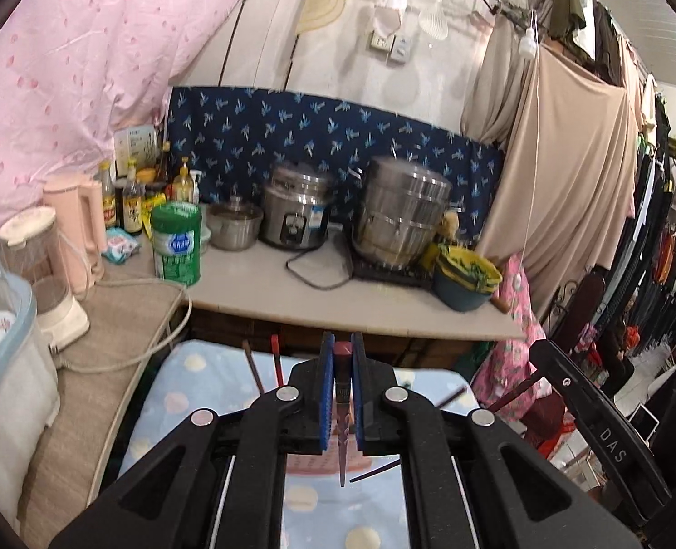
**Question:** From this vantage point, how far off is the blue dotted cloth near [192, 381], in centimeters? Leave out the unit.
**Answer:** 45.1

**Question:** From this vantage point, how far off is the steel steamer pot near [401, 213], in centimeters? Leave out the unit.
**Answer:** 77.6

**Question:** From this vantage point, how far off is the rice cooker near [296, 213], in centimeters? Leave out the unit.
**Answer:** 83.7

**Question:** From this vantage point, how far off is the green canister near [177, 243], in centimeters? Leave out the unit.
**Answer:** 54.4

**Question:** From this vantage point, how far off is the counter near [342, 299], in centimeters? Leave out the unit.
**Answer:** 75.8

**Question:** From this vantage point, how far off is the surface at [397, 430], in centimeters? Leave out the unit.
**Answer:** 6.9

